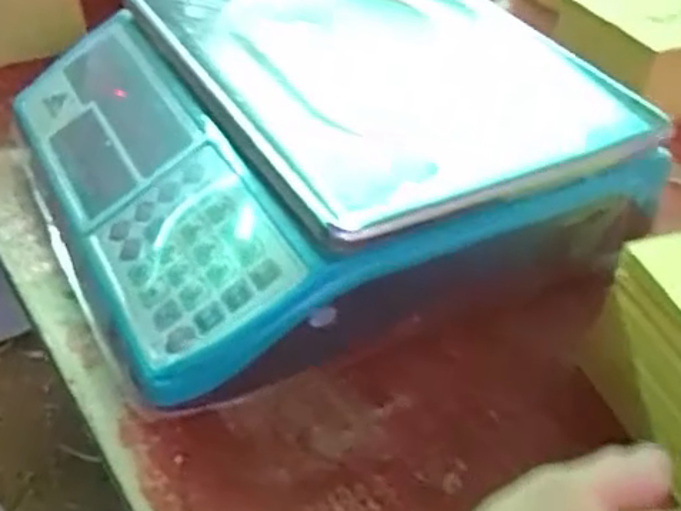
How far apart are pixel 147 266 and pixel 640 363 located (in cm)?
25.2

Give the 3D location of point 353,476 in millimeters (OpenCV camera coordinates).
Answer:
(6, 103, 419)

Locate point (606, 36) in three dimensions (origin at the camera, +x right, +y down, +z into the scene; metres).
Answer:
(0.212, -0.176, 0.676)

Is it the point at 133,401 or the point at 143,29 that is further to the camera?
the point at 143,29

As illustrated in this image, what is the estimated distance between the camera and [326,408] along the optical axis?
445 millimetres

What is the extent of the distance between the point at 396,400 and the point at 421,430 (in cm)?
2.1

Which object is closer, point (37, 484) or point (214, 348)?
point (214, 348)

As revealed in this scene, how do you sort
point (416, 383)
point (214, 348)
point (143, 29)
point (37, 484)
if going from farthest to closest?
1. point (37, 484)
2. point (143, 29)
3. point (416, 383)
4. point (214, 348)

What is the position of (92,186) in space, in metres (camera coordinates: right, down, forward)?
(-0.145, -0.041, 0.496)

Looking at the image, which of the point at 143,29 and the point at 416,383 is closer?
the point at 416,383

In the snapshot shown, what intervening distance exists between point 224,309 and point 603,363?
0.663 feet

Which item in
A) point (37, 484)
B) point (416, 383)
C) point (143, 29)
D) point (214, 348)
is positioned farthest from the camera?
point (37, 484)

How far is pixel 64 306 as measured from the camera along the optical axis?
484mm

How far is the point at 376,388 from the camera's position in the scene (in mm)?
456

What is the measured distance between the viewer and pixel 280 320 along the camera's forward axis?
406mm

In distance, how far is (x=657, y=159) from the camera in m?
0.500

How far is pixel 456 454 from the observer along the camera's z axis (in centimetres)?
43.2

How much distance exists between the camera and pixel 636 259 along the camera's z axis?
0.424 meters

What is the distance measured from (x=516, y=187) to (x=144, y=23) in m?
0.272

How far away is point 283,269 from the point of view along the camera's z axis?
0.416 m

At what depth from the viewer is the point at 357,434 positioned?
0.439 m

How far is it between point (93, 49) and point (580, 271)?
0.349 metres

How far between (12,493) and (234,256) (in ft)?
2.315
